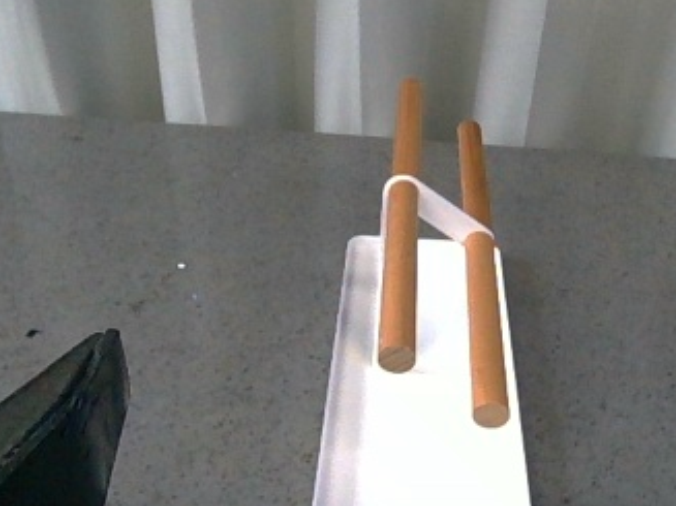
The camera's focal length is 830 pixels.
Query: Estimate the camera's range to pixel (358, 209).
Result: The camera is 0.635 meters from pixel (358, 209).
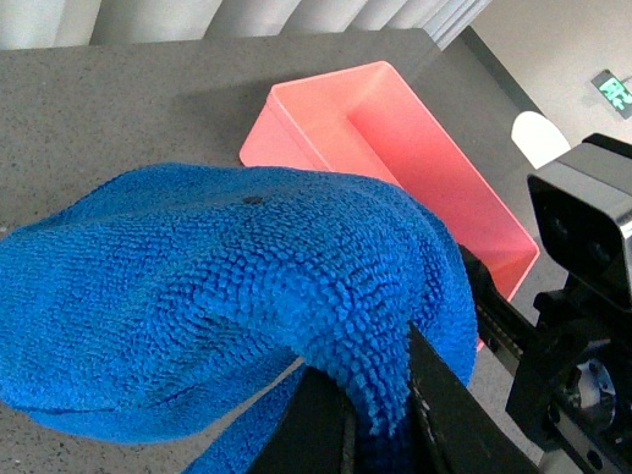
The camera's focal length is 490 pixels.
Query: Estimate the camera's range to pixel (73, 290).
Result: The camera is 0.131 meters from pixel (73, 290).
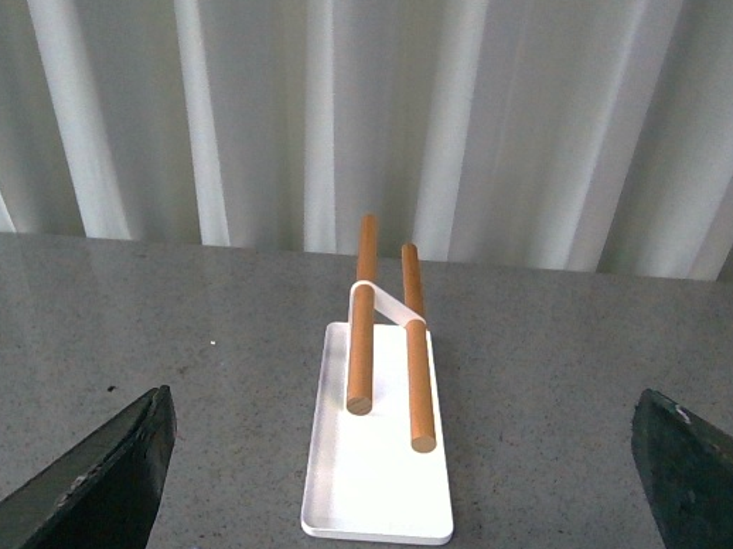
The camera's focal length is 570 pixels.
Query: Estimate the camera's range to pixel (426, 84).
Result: The camera is 0.645 meters from pixel (426, 84).
